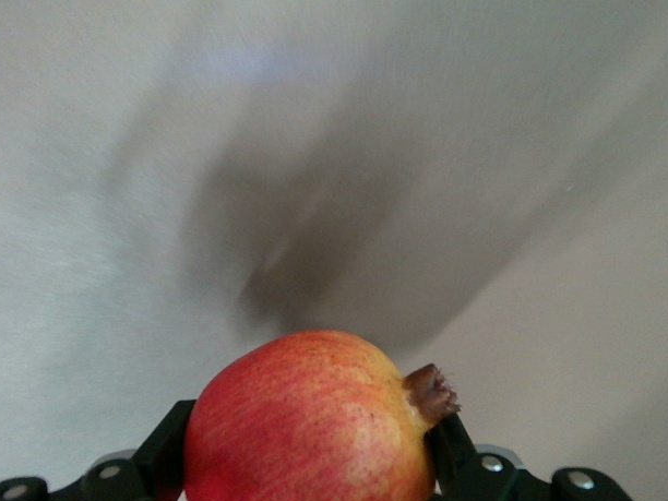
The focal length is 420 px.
1. Estimate the distance between the camera and the red fruit at 312,429.
About 11.2 cm
2. Roughly how far is the spot at pixel 178,245 from the red fruit at 312,429 in the actual scene?
About 8.5 cm
3. I'm trying to figure out if the spot at pixel 52,416 or the spot at pixel 394,212 is closer to the camera. Which?
The spot at pixel 394,212
4. Which has the larger distance to the camera, the spot at pixel 532,461 or the spot at pixel 84,407?
The spot at pixel 532,461
